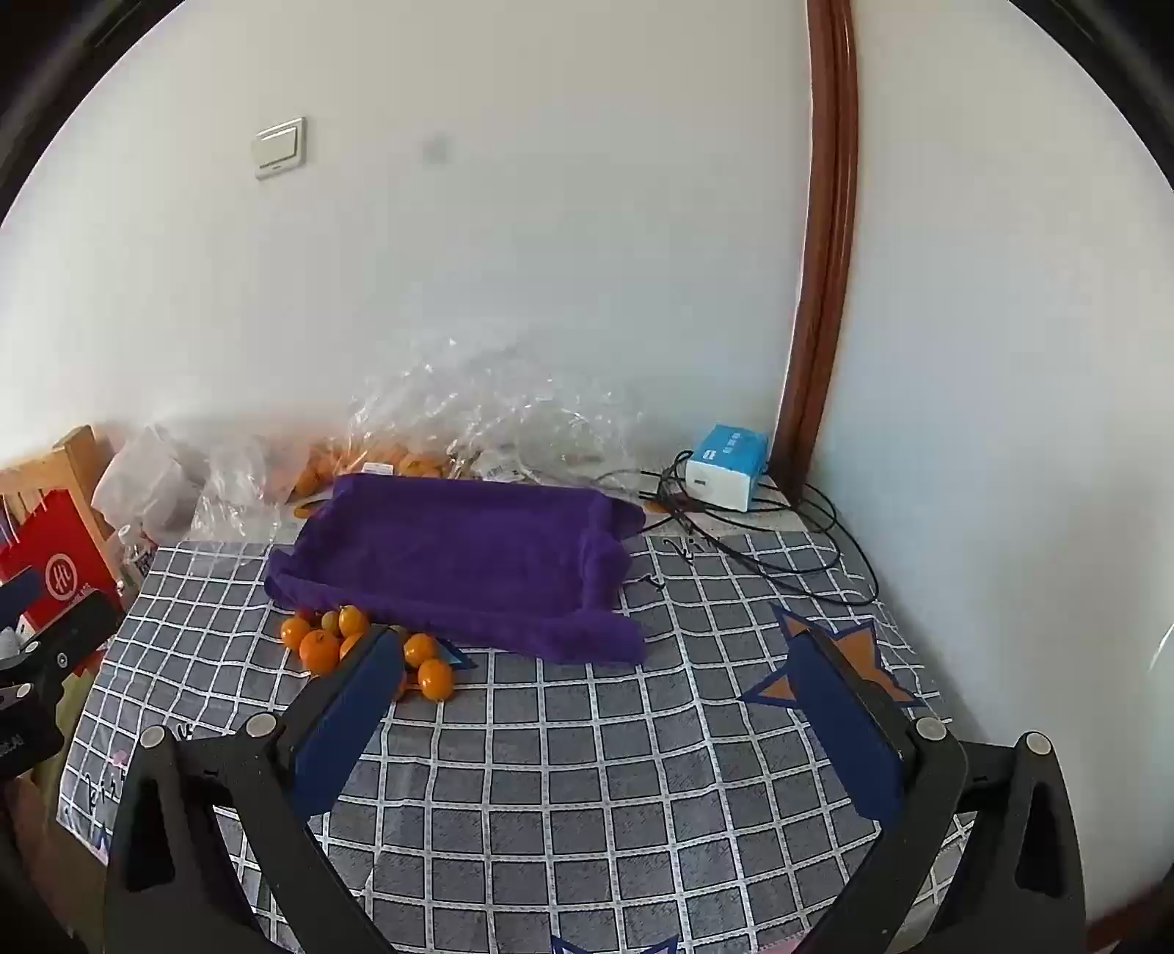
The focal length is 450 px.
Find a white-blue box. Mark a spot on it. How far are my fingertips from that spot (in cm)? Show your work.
Where the fingertips would meet: at (600, 624), depth ≈ 12.9 cm
White-blue box: at (723, 472), depth ≈ 56.2 cm
Ahead = object depth − fingertip depth = 56.2 − 12.9 = 43.3 cm
Right of the fingertips ≈ 16.2 cm
Down from the fingertips ≈ -7.2 cm
Distance = √(ahead² + right² + down²) = √(43.3² + 16.2² + (-7.2)²) = 46.8 cm
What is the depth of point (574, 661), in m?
0.376
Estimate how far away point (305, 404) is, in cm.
60.3
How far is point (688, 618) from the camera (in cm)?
41.9
